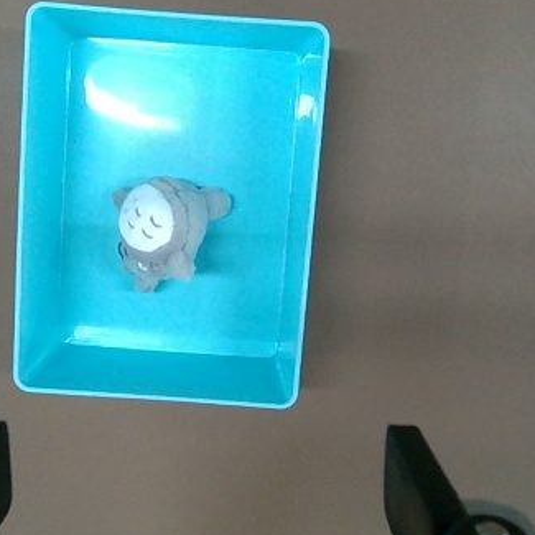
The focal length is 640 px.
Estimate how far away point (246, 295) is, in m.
0.636
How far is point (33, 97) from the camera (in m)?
0.527
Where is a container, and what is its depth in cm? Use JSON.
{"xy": [23, 200], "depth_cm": 52.5}
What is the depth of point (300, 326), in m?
0.544
